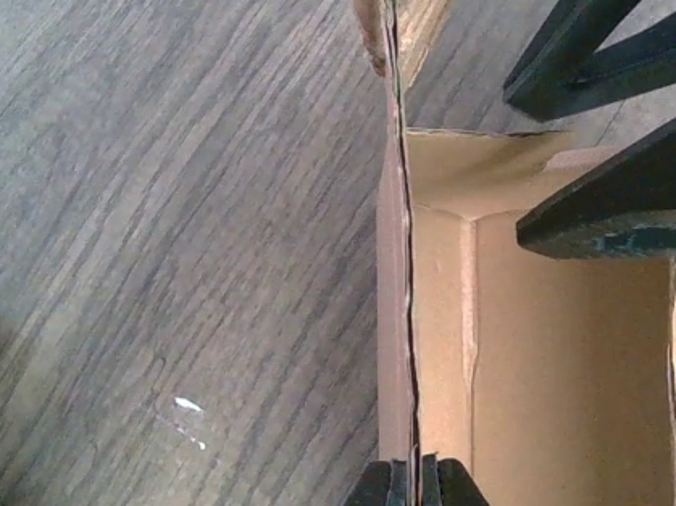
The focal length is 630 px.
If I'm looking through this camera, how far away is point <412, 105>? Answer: 10.3 in
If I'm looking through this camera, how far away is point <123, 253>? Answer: 10.9 in
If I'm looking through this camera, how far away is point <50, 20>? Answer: 11.5 in
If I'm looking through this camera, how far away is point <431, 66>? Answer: 10.3 in
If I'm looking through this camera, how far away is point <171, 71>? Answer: 11.0 in
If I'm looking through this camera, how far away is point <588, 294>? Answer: 8.7 in
